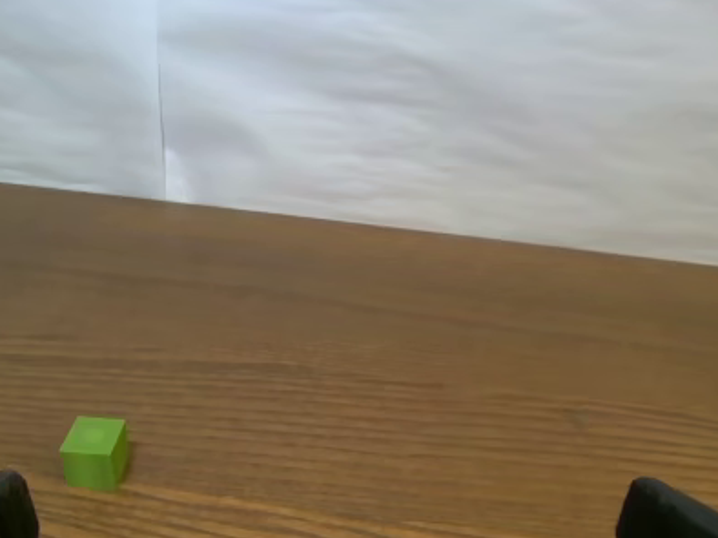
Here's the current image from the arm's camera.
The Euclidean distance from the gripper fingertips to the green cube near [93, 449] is 24.0 cm.
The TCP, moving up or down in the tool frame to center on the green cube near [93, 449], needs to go 12.7 cm down.
